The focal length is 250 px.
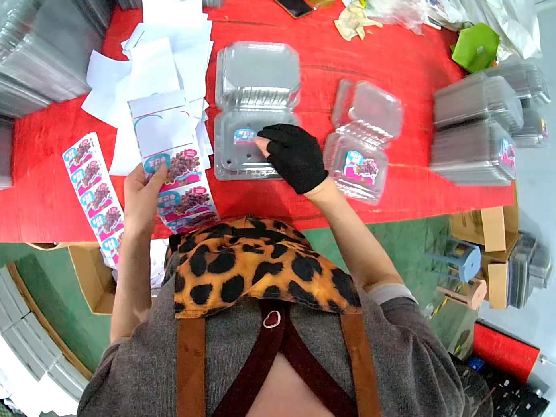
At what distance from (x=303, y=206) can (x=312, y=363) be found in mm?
439

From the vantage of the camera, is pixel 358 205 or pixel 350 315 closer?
pixel 350 315

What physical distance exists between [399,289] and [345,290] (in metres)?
0.170

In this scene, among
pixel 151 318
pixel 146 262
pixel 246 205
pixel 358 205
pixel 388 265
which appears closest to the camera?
pixel 151 318

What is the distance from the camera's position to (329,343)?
188mm

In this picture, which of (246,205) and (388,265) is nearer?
(388,265)

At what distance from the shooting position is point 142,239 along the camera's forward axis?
317mm

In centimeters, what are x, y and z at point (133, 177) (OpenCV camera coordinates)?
(-21.8, -4.7, 32.0)

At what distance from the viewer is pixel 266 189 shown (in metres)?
0.569

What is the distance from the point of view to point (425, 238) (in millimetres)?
2010

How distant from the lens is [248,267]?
0.254 meters

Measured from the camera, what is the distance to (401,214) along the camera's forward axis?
667 millimetres

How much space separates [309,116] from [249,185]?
9.22 inches

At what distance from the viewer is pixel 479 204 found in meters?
0.779

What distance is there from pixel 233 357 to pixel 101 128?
0.588 metres

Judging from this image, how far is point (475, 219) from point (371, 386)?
93.49 inches

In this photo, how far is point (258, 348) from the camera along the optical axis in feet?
0.579

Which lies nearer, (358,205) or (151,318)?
(151,318)

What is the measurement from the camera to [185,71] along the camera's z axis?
0.484 m

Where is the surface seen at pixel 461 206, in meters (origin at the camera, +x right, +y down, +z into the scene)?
(0.713, -0.007, 0.752)

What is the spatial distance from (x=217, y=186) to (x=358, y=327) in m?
0.438

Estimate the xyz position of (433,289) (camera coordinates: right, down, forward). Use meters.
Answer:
(1.701, 0.875, 2.161)

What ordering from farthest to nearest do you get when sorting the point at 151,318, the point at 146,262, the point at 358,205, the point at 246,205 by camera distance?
the point at 358,205, the point at 246,205, the point at 146,262, the point at 151,318
